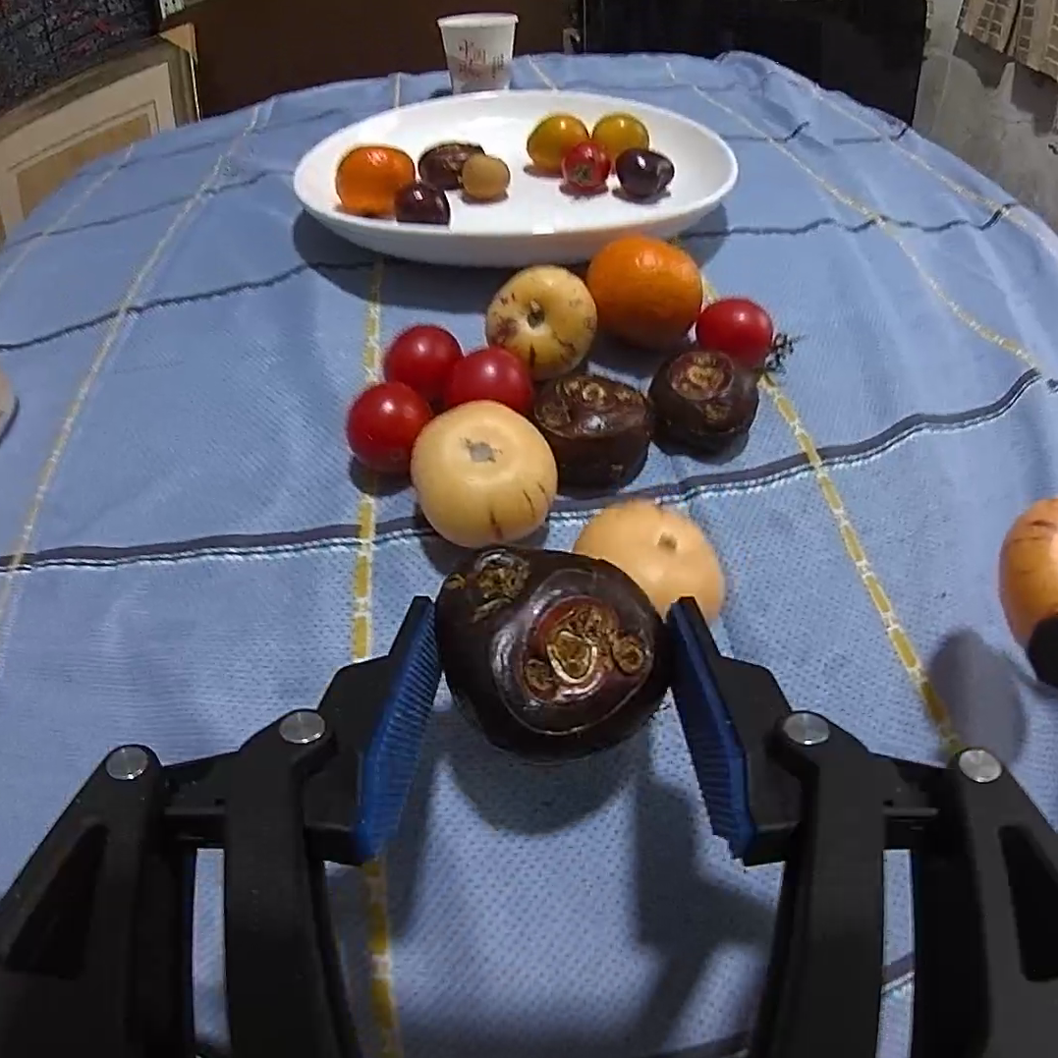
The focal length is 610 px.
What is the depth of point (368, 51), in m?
1.05
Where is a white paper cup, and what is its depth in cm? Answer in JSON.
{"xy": [475, 40], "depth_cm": 43.7}
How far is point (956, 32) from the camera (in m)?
1.08
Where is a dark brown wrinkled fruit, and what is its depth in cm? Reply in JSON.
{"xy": [552, 643], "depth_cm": 10.4}
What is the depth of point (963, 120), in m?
1.22
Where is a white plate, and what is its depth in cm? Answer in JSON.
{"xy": [569, 227], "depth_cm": 23.5}
